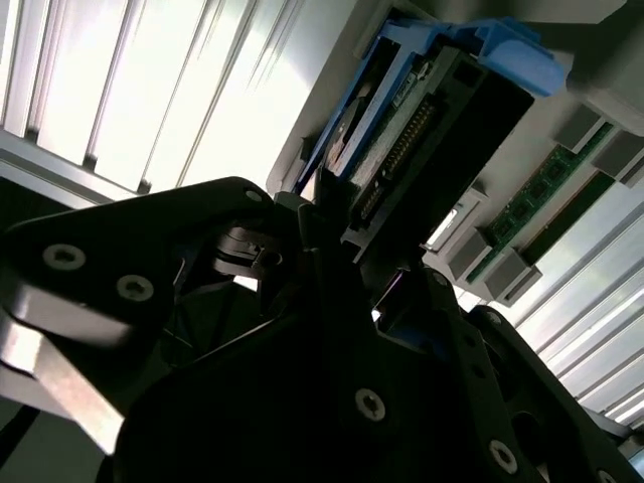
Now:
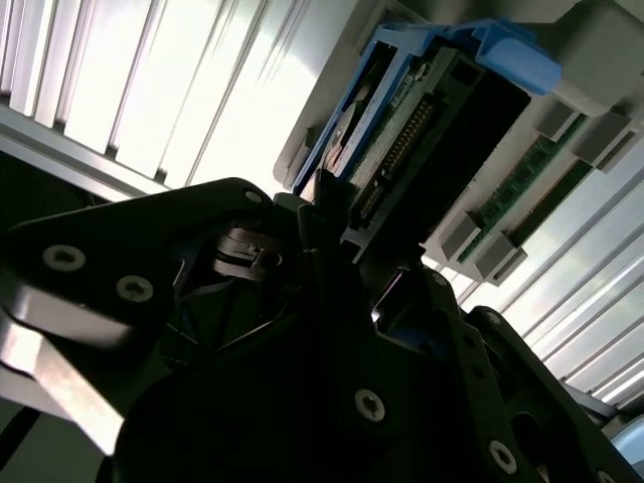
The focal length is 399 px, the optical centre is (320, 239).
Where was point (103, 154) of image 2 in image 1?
[80, 165]
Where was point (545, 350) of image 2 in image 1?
[558, 368]
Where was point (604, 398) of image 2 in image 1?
[618, 418]
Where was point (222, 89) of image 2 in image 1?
[210, 94]
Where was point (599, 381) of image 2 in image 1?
[613, 401]
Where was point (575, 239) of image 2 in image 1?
[591, 255]
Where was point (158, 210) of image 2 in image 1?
on the gripper
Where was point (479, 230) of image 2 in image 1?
[490, 249]
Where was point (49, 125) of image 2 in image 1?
[21, 134]
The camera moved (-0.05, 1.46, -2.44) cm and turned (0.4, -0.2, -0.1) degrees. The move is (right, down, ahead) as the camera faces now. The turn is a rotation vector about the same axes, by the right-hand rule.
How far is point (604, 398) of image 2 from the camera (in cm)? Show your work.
In image 1: (618, 418)
Lens distortion: small
With the camera's turn undone = (618, 418) rotated by (-0.4, 0.2, 0.1) degrees = (621, 422)
Parallax in y = 422 - 398 = 24 px
Pixels from centre = 422 - 239 = 183 px
Depth = (focal length * move down - pixels from centre * move ahead) / parallax = (399 * 1.46 - 183 * (-2.44)) / 24 = (582.54 - (-446.52)) / 24 = 1029.06 / 24 = 42.9 cm
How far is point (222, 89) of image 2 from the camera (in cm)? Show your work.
In image 1: (210, 94)
Lens distortion: small
With the camera's turn undone = (210, 94) rotated by (-0.4, 0.2, 0.1) degrees = (212, 97)
Parallax in x = 212 - 222 = -10 px
Pixels from centre = 212 - 320 = -108 px
Depth = (focal length * move right - pixels from centre * move ahead) / parallax = (399 * (-0.05) - (-108) * (-2.44)) / (-10) = (-19.95 - 263.52) / (-10) = -283.47 / (-10) = 28.3 cm
